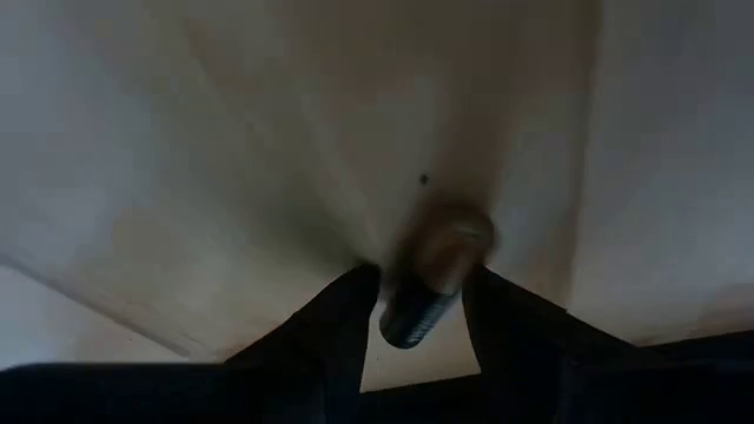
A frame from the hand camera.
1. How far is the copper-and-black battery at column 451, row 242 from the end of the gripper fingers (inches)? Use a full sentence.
The separation between the fingertips and the copper-and-black battery at column 451, row 242 measures 1.0 inches.
